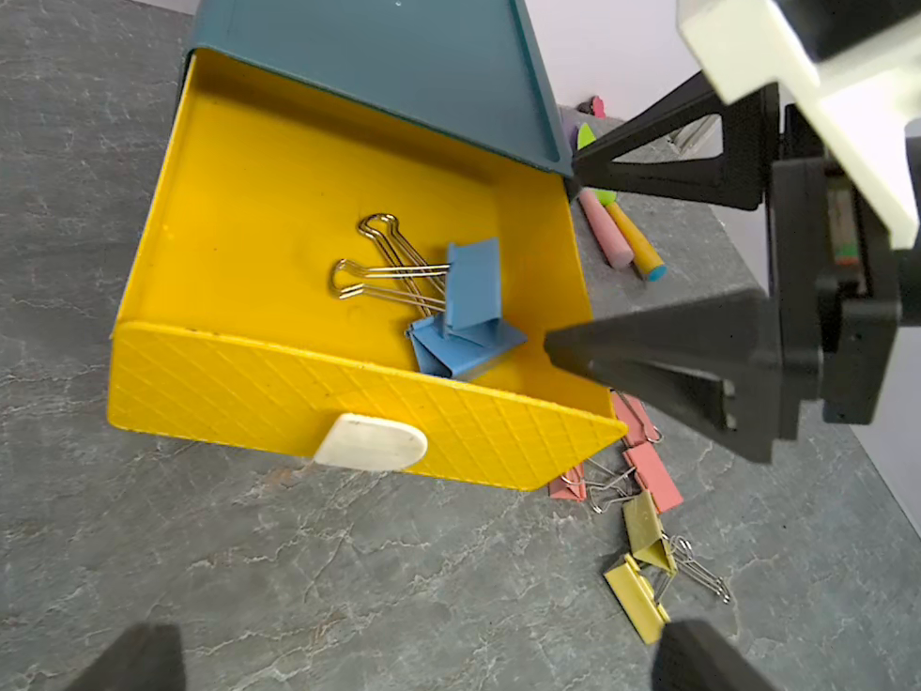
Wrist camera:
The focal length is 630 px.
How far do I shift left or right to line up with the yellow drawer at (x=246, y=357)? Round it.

left by 5 cm

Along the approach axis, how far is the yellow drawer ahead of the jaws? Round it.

10 cm

